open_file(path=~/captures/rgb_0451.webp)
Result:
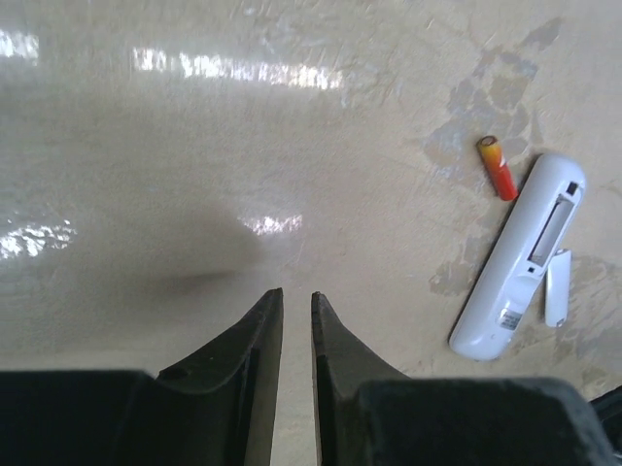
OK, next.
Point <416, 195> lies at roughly 204 millimetres from the camera.
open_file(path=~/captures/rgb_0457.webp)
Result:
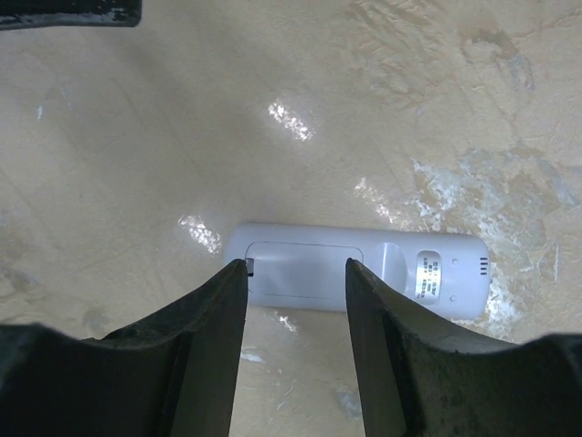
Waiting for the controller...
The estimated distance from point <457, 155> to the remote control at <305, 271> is 107 millimetres.
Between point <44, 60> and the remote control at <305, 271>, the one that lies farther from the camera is point <44, 60>.
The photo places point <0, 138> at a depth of 226 millimetres.
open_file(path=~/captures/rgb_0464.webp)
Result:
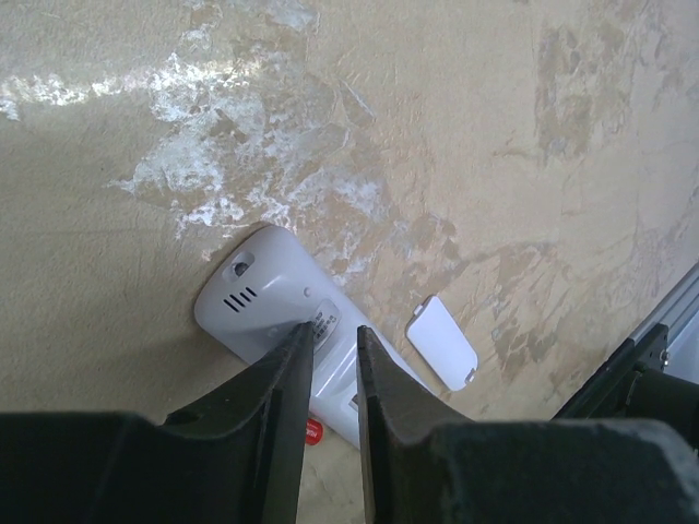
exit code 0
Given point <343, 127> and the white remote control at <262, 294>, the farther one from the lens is point <343, 127>.
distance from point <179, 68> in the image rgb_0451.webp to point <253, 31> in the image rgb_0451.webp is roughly 32 millimetres
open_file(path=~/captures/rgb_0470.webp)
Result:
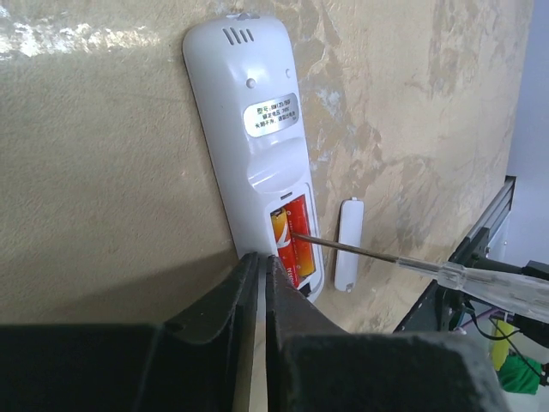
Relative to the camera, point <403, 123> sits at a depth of 259 millimetres.
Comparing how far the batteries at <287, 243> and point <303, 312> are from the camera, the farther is the batteries at <287, 243>.
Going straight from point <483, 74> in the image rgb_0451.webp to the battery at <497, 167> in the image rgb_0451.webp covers 51 millimetres.
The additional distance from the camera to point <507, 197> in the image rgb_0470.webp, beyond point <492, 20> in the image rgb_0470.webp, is 262 millimetres.
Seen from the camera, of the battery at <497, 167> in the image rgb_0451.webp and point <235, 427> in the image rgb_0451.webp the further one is the battery at <497, 167> in the image rgb_0451.webp.
